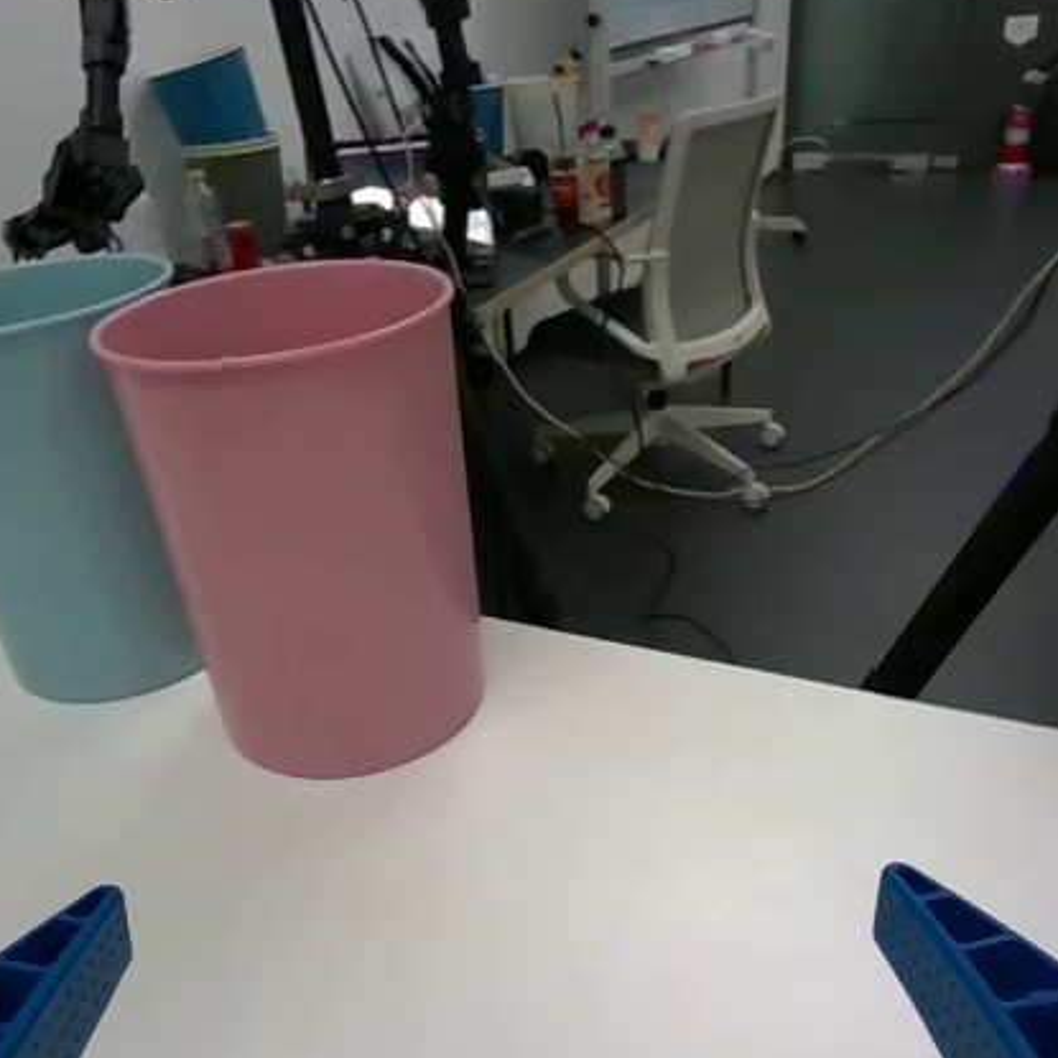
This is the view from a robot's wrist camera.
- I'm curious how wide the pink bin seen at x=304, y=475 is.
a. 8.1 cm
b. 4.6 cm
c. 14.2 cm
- c
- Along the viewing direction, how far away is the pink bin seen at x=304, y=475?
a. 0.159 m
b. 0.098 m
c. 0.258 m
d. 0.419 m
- d
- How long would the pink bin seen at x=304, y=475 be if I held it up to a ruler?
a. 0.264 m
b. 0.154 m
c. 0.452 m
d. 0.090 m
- a
